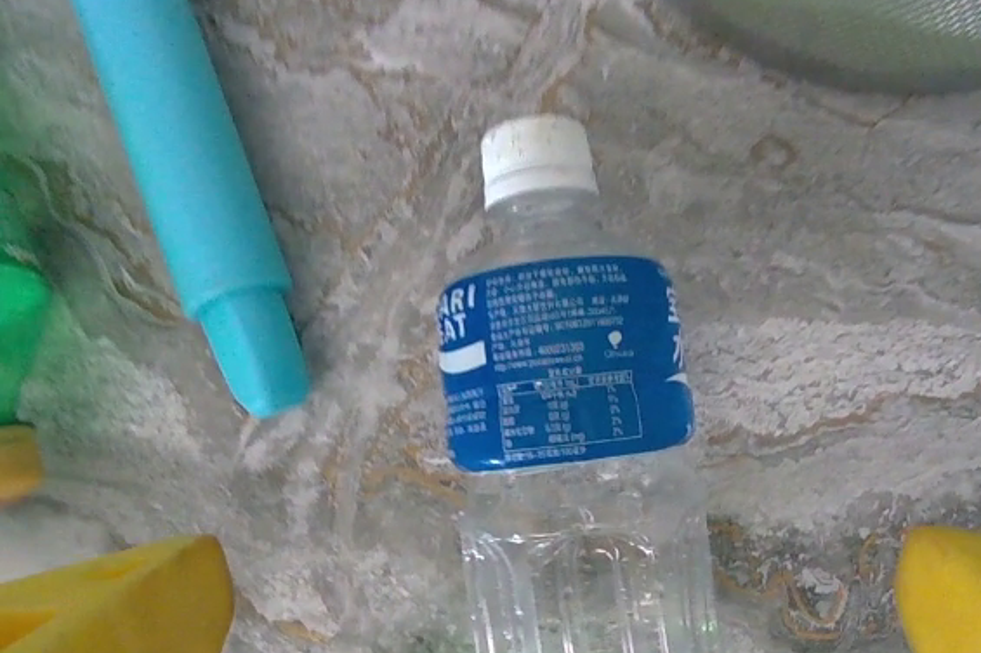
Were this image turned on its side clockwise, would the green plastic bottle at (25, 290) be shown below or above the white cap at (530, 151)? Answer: above
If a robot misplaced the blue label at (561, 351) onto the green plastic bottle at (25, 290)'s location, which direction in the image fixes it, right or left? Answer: right
